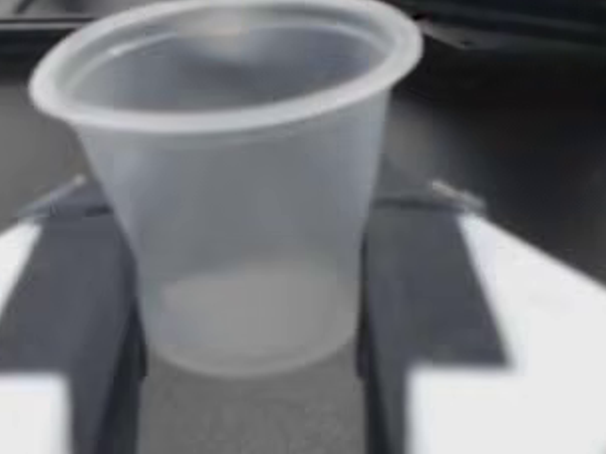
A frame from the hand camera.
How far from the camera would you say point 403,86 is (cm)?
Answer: About 64 cm.
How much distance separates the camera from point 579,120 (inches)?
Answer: About 24 in.
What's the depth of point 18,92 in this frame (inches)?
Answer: About 27 in.
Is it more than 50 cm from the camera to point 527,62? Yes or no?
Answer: Yes.
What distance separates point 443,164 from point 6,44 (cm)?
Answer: About 28 cm.
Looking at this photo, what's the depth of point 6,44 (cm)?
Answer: About 72 cm.
